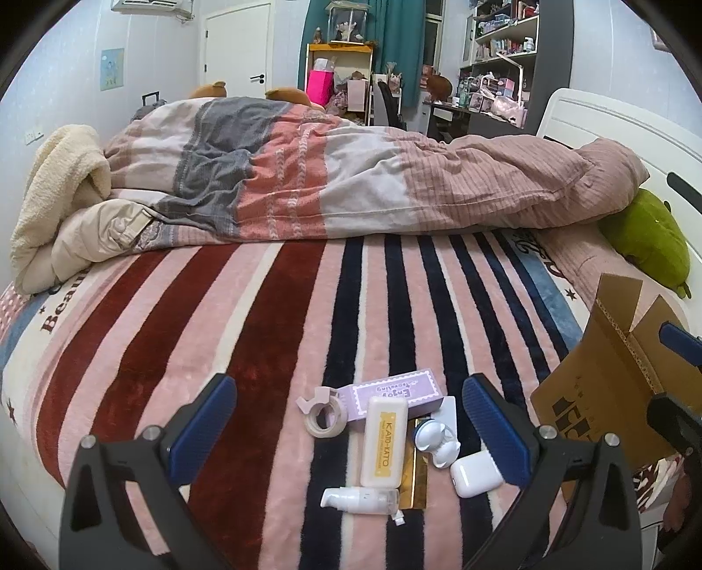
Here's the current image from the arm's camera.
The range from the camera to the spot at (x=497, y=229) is 59.8 cm.
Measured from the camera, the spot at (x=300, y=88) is 209.3 cm away.
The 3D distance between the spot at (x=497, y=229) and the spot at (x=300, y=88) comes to 259.7 cm.
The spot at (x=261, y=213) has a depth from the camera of 44.3 cm.
